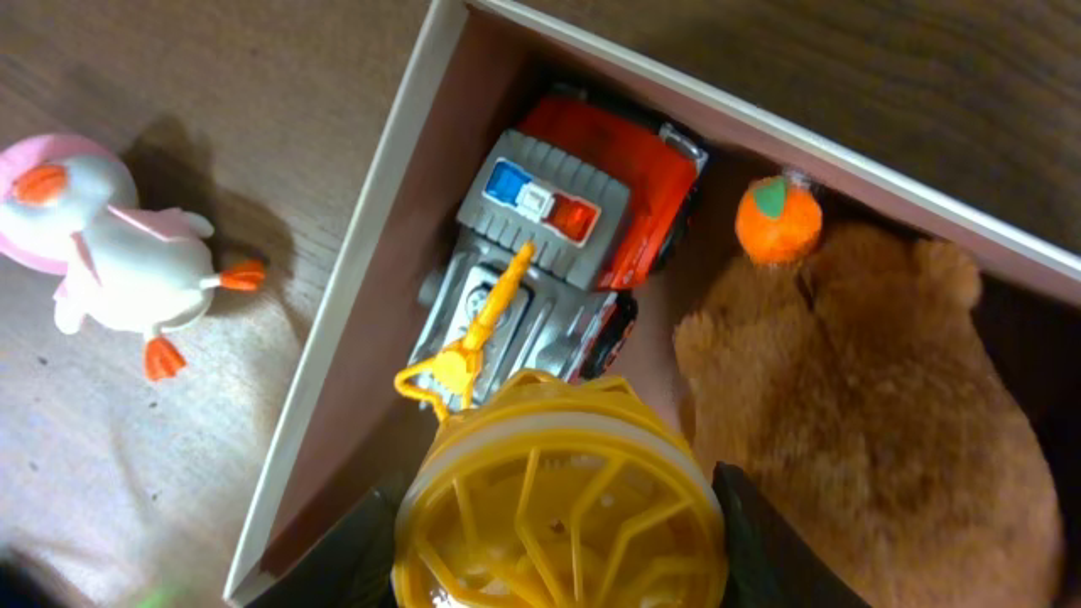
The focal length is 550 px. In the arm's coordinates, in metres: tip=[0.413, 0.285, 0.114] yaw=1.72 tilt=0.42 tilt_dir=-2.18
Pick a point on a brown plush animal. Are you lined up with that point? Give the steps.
Brown plush animal: pixel (853, 404)
Spot straight below the gripper: (534, 503)
Error right in the picture ~ 0.057 m
Error up in the picture ~ 0.011 m
Picture right, in the arm's axes = (cos(yaw), sin(yaw)) = (cos(1.72), sin(1.72)) = (-0.149, 0.989)
Picture up, in the arm's axes = (-sin(yaw), cos(yaw)) = (-0.989, -0.149)
Move = error right * picture right + error up * picture up = 0.057 * (-0.149, 0.989) + 0.011 * (-0.989, -0.149) = (-0.019, 0.055) m
New position = tip + move = (0.413, 0.285) + (-0.019, 0.055) = (0.394, 0.340) m
Length of the move = sqrt((-0.019)**2 + 0.055**2) = 0.058 m
Lined up (within 0.02 m)? 0.058 >= 0.02, so no
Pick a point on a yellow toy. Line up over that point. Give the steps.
Yellow toy: pixel (561, 512)
Spot straight below the gripper: (534, 503)
Error right in the picture ~ 0.010 m
Error up in the picture ~ 0.009 m
Picture right, in the arm's axes = (cos(yaw), sin(yaw)) = (cos(1.72), sin(1.72)) = (-0.149, 0.989)
Picture up, in the arm's axes = (-sin(yaw), cos(yaw)) = (-0.989, -0.149)
Move = error right * picture right + error up * picture up = 0.010 * (-0.149, 0.989) + 0.009 * (-0.989, -0.149) = (-0.010, 0.009) m
New position = tip + move = (0.413, 0.285) + (-0.010, 0.009) = (0.403, 0.294) m
Length of the move = sqrt((-0.010)**2 + 0.009**2) = 0.013 m
Lined up already (within 0.02 m)? 0.013 < 0.02, so yes
